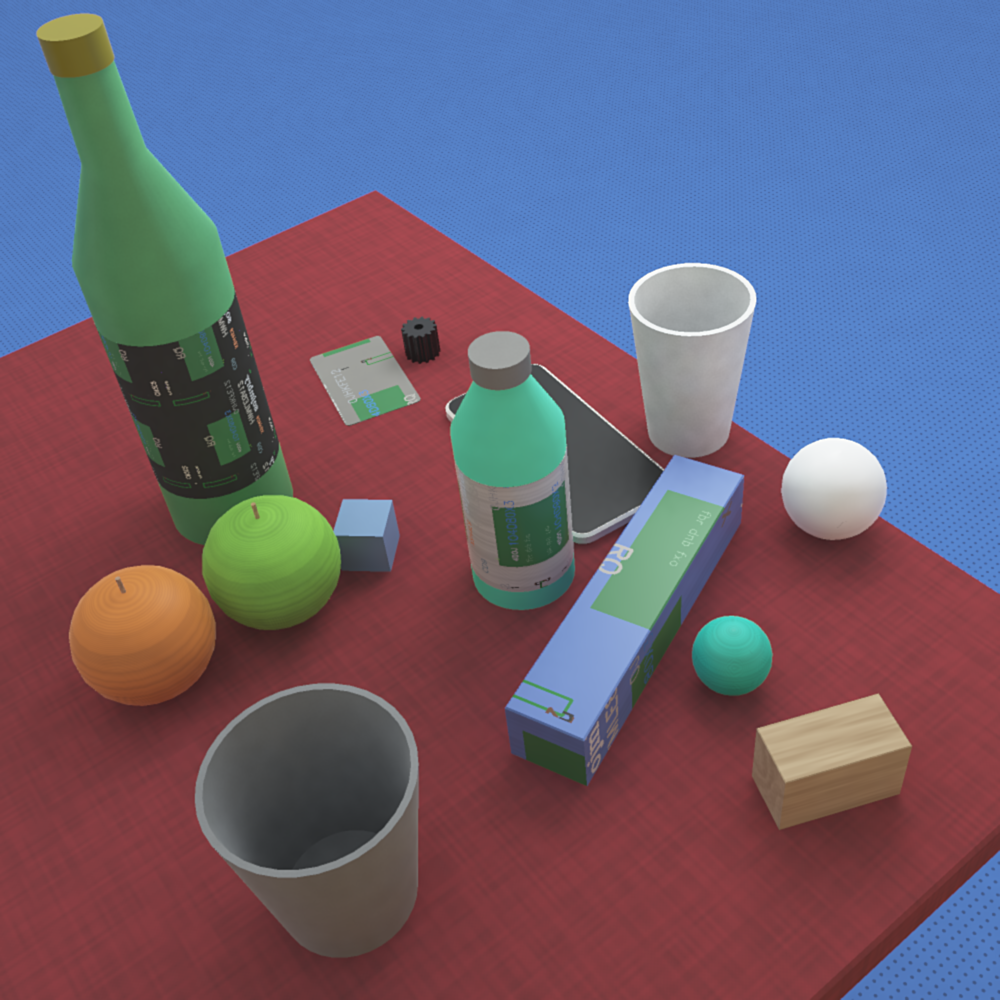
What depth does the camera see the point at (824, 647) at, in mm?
622 millimeters from the camera.
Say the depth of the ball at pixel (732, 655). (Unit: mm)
The depth is 579 millimeters.
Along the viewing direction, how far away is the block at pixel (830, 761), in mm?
It's 527 millimeters away.
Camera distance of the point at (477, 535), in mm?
Around 631 millimeters.
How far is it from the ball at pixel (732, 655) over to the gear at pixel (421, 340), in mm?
I get 347 millimeters.
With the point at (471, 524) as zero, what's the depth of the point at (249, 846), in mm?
-116 millimeters.
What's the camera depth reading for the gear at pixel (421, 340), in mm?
About 820 millimeters from the camera.
